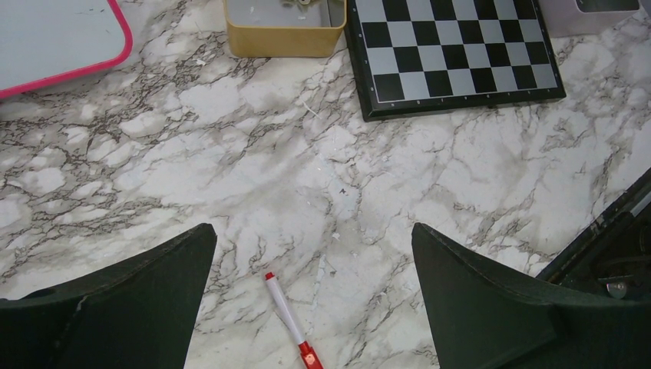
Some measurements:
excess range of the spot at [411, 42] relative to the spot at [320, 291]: 5.3cm
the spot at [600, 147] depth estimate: 45.0cm
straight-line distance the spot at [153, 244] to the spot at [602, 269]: 51.4cm
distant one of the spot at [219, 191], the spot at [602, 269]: the spot at [602, 269]
